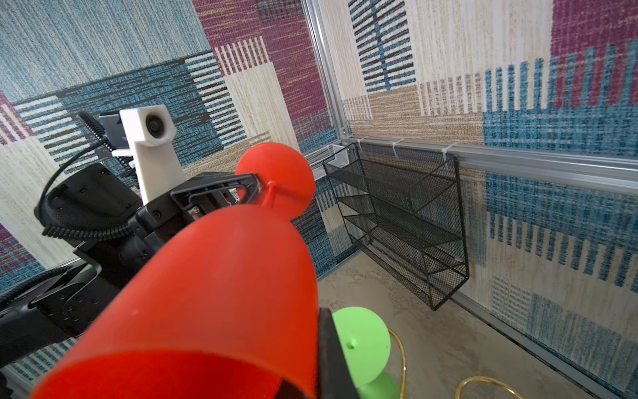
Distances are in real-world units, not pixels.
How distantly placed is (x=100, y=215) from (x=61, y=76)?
443mm

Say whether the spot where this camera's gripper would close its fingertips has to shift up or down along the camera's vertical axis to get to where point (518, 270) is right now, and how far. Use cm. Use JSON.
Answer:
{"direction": "down", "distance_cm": 8.5}

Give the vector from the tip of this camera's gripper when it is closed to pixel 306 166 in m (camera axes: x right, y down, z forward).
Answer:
(-0.008, -0.077, 0.108)

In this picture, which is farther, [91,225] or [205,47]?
[205,47]

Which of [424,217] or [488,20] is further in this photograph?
[424,217]

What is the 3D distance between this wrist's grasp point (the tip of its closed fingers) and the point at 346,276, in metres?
0.711

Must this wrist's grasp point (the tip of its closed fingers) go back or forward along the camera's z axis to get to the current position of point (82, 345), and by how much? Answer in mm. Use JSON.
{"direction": "back", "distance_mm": 44}

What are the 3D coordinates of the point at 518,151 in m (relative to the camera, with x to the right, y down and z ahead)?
(0.301, -0.064, 0.333)

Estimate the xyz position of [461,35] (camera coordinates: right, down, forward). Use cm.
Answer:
(22.8, -23.7, 35.0)

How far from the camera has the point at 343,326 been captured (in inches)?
9.50

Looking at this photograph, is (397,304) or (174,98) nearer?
(174,98)

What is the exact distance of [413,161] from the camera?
0.498 m

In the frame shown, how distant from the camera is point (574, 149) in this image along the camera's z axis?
0.302 m

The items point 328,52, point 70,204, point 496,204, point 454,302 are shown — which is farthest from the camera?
point 328,52

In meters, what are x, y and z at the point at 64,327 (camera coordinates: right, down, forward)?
(-0.275, 0.133, 0.245)

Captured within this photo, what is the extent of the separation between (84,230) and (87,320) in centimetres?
10.0

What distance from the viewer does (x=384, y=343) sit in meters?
0.211

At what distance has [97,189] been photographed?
23.0 cm

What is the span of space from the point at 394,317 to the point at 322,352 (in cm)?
61.6

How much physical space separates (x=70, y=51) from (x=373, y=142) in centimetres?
67.8

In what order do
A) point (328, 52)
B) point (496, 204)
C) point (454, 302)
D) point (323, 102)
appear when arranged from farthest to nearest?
point (323, 102) > point (328, 52) > point (454, 302) > point (496, 204)

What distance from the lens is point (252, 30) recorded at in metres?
0.581

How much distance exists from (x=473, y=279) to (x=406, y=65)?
493mm

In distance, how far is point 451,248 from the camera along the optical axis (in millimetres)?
534

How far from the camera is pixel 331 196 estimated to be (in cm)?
81.4

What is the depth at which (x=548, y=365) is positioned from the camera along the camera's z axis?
42.8cm

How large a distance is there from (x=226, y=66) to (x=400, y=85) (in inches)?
16.99
